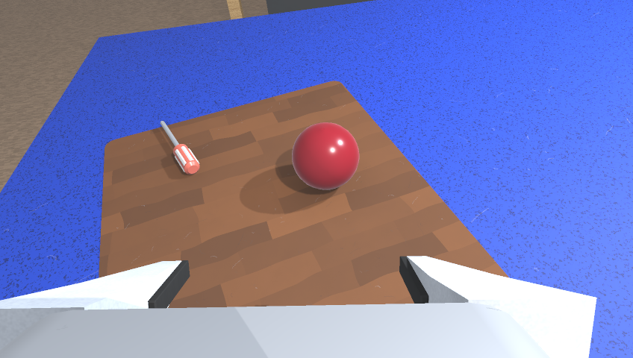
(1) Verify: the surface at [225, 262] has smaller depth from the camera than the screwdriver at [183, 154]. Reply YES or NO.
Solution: YES
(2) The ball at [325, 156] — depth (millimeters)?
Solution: Roughly 346 mm
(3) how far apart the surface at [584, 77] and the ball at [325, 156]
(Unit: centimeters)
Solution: Roughly 39.3 cm
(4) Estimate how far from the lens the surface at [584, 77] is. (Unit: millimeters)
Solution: Roughly 502 mm
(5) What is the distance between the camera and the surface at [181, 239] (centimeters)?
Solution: Roughly 36.1 cm
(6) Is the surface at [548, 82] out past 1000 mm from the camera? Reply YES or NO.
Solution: NO
